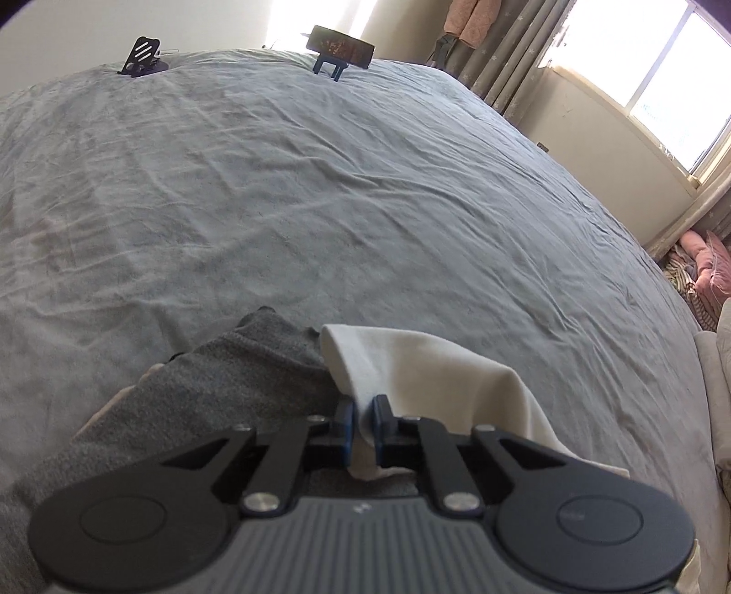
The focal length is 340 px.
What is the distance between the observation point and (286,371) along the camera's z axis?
174 millimetres

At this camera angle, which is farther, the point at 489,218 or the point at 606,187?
the point at 606,187

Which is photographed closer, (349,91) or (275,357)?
(275,357)

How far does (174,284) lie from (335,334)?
0.13 meters

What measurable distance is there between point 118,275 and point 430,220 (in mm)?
324

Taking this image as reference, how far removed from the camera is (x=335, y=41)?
602 mm

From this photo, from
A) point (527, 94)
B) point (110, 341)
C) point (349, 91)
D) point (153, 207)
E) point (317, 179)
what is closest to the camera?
point (110, 341)

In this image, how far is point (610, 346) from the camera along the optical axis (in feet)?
1.34

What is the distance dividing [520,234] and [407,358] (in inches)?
15.57

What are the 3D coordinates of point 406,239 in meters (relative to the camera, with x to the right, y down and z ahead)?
(0.047, -0.085, 0.343)

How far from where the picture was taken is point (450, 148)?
0.60m

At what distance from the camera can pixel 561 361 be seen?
0.33 meters

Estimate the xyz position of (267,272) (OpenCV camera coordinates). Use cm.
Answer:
(-7.2, -3.8, 25.6)

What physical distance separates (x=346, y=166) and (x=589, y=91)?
2261 mm

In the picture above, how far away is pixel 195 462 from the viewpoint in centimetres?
7.9

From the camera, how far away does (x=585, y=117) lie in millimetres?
1581

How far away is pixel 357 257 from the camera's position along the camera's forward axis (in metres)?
0.30

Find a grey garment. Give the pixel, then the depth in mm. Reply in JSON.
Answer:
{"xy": [228, 379], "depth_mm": 160}
